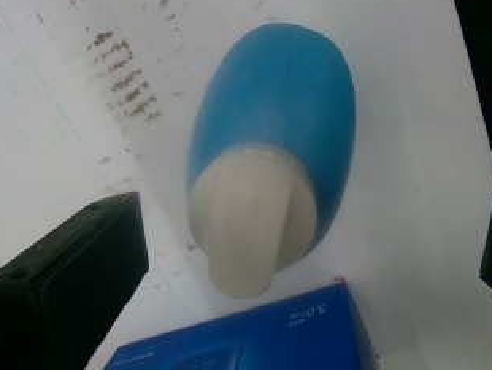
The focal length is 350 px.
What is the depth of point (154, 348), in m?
0.323
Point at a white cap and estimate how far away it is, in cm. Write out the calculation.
Pixel: (253, 207)
Endpoints: (229, 151), (276, 269)
Apparent span = √((276 − 229)² + (269 − 151)²) = 127 px
Physical span ≈ 3.1 cm
Depth = focal length × physical span ÷ apparent span = 350 × 3.1 ÷ 127 = 8.5 cm
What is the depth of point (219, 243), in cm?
8.0
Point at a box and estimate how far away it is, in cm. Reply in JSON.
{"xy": [303, 332], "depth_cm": 26.8}
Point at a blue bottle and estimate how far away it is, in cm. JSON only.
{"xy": [272, 146], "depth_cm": 8.9}
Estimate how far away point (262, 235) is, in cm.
7.8
